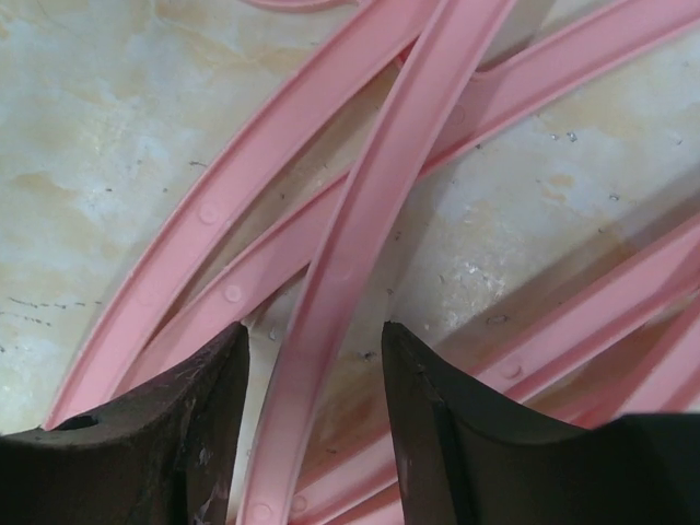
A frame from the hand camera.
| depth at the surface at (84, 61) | 13.7 cm. |
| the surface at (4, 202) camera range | 14.8 cm. |
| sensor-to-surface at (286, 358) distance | 13.3 cm. |
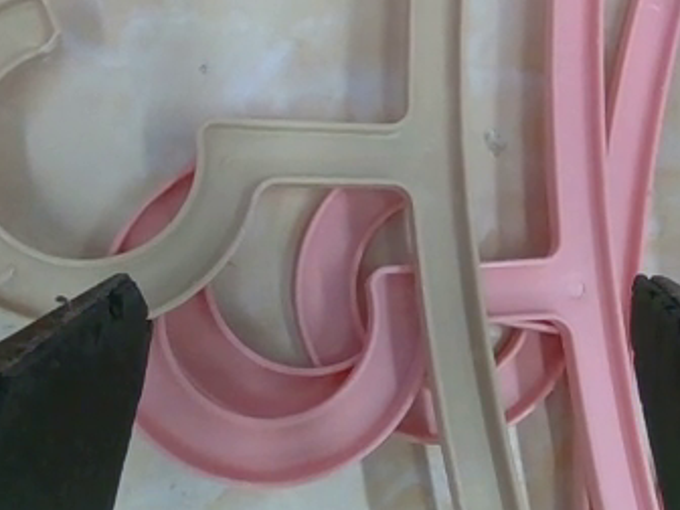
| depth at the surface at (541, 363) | 23.4 cm. |
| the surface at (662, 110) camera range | 24.7 cm. |
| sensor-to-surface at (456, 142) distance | 22.4 cm. |
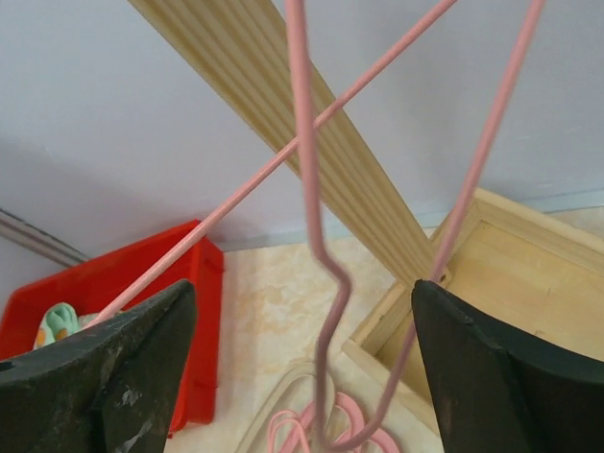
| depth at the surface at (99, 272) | 71.5 cm. |
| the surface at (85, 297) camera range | 75.3 cm. |
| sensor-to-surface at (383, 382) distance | 40.1 cm. |
